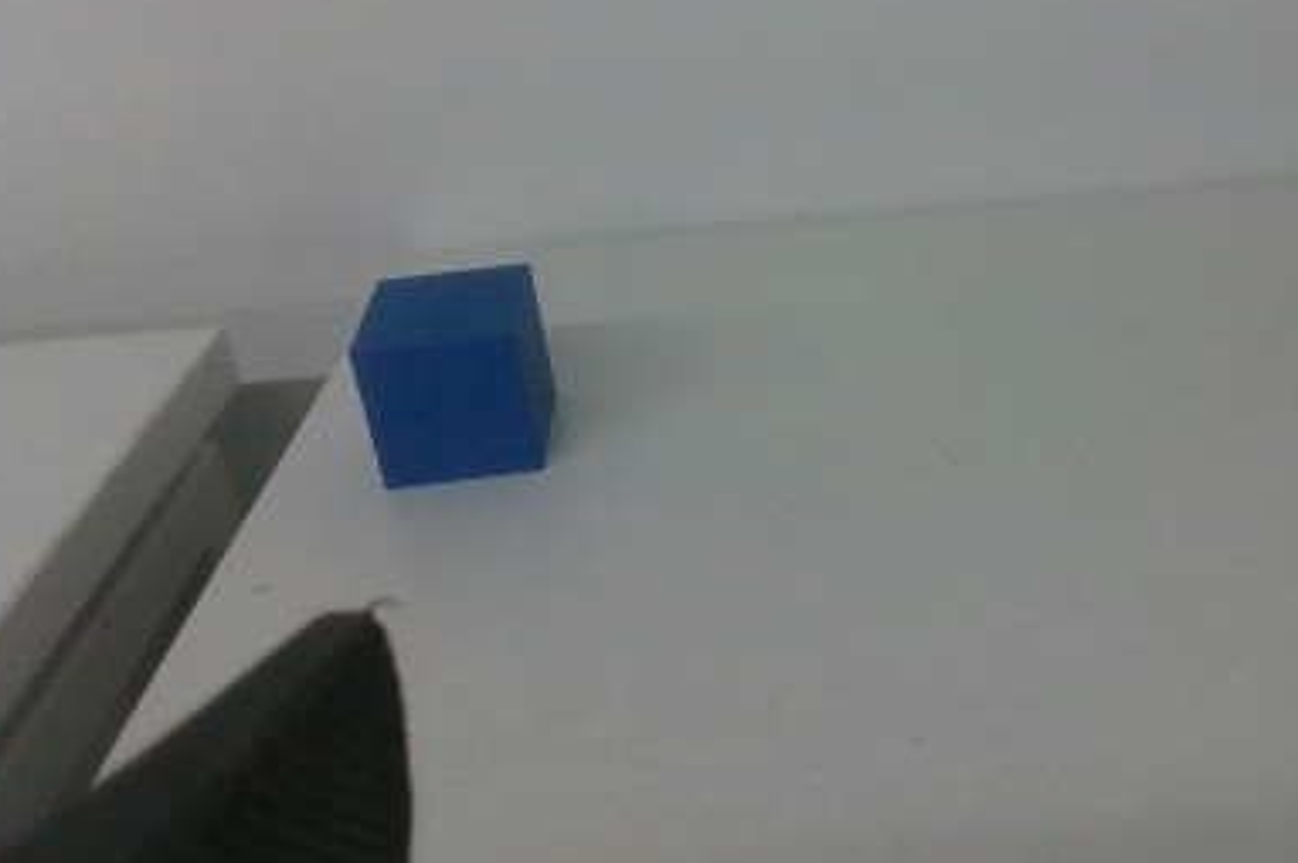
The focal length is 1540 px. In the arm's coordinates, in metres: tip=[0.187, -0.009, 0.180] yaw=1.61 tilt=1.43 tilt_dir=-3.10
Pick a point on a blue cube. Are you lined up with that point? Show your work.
Blue cube: pixel (450, 355)
Going straight down, the gripper lands: below the picture
Offset right in the picture ~ -0.122 m
Offset up in the picture ~ 0.312 m
Picture right, in the arm's axes = (cos(yaw), sin(yaw)) = (cos(1.61), sin(1.61)) = (-0.039, 0.999)
Picture up, in the arm's axes = (-sin(yaw), cos(yaw)) = (-0.999, -0.039)
Move = offset right * picture right + offset up * picture up = -0.122 * (-0.039, 0.999) + 0.312 * (-0.999, -0.039) = (-0.307, -0.134) m
Goal = tip + move = (0.187, -0.009) + (-0.307, -0.134) = (-0.120, -0.143) m
Distance to move = sqrt((-0.307)**2 + (-0.134)**2) = 0.335 m
Lined up (within 0.02 m)? 0.335 >= 0.02, so no
